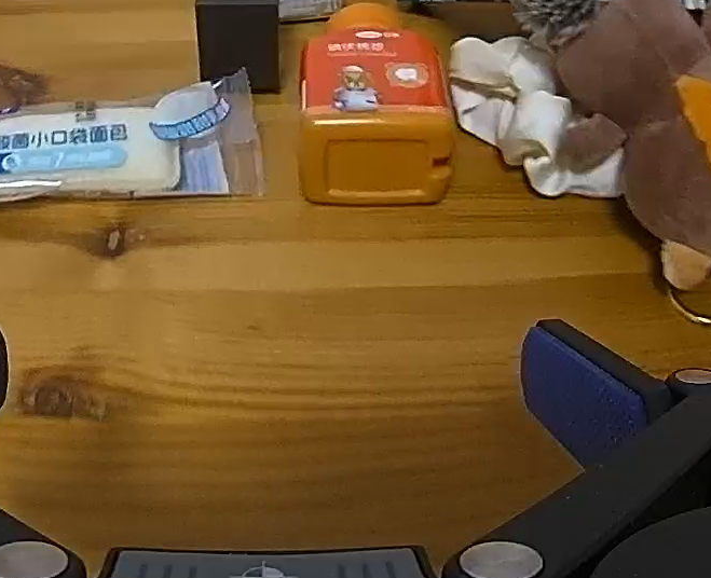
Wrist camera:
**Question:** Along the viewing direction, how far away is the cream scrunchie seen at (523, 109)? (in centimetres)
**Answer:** 27.6 centimetres.

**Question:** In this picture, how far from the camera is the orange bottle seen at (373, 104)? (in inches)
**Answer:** 10.3 inches.

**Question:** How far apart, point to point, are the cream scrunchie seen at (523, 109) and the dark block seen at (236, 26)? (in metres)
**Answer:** 0.114 metres.

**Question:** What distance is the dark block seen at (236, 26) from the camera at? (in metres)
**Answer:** 0.296 metres.

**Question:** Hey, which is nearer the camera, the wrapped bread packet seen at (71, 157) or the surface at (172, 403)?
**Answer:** The surface at (172, 403).

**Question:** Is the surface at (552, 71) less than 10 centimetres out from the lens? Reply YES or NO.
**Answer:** NO.

